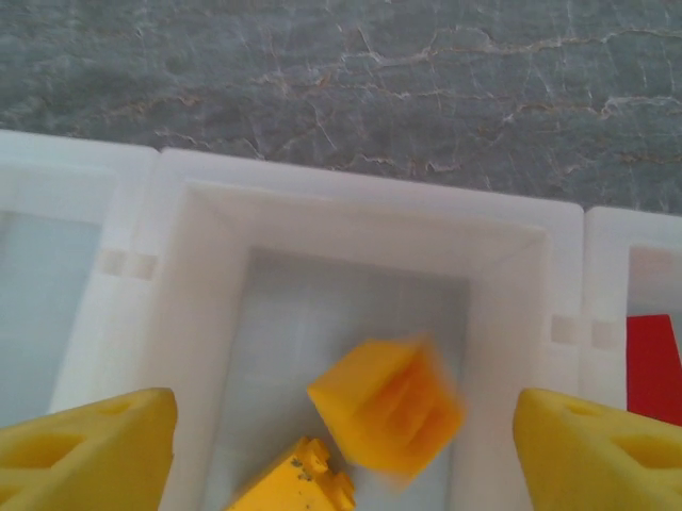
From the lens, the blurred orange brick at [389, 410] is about 13.0 centimeters away.
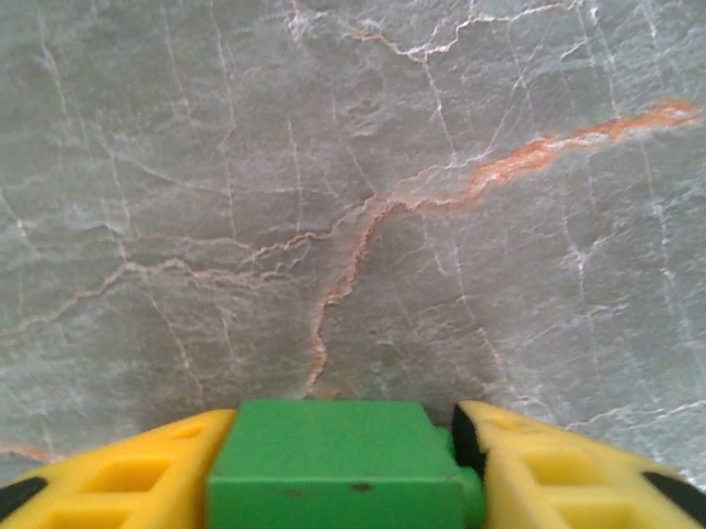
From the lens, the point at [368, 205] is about 9.2 centimeters away.
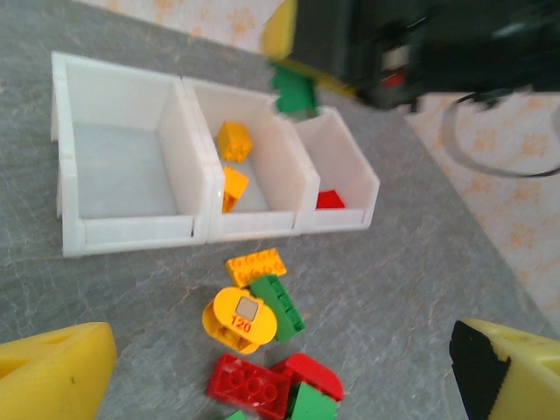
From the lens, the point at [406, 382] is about 38.8 centimeters away.
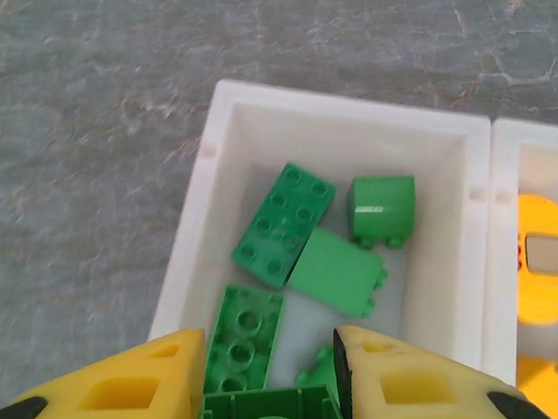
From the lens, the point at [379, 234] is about 22.0 centimeters away.
